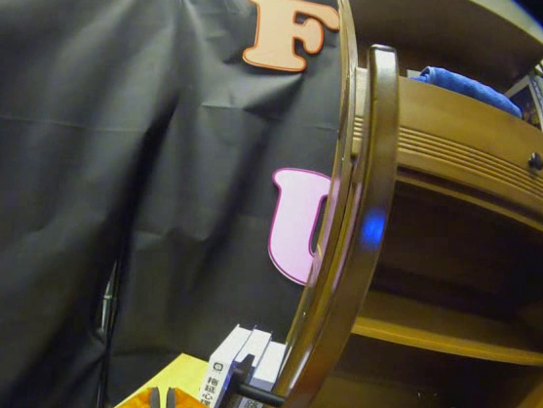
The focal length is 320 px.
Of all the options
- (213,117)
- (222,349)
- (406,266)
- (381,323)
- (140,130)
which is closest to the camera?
(381,323)

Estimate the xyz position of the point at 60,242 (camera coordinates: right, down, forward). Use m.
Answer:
(-0.354, 0.067, 0.436)

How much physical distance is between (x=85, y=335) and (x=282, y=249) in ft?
1.800

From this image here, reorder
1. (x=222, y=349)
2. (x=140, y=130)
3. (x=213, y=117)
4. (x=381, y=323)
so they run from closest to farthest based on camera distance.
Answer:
(x=381, y=323) → (x=222, y=349) → (x=140, y=130) → (x=213, y=117)

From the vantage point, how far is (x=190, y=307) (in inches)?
30.45

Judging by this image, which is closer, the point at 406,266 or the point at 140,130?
the point at 140,130

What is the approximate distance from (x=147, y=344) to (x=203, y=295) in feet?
0.717

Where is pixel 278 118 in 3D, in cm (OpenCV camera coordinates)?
(2.9, -24.7, 78.3)

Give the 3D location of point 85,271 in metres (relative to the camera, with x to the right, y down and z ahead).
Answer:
(-0.348, 0.142, 0.498)

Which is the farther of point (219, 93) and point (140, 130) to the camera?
point (219, 93)

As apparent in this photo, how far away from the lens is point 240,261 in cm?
77.2

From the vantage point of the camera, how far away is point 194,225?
71.5cm

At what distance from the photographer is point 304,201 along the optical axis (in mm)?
761

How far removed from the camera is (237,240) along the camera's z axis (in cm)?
77.0

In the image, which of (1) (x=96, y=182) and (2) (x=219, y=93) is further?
(2) (x=219, y=93)

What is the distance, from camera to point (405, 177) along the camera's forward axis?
1.203ft

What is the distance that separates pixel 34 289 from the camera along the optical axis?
1.314 feet

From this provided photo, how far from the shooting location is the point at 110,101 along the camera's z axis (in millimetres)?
509

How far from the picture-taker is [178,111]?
708 millimetres

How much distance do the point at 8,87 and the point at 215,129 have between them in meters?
0.487

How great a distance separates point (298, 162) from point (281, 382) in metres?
0.561

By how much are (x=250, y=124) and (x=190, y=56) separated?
280 mm

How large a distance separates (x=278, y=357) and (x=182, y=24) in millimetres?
953
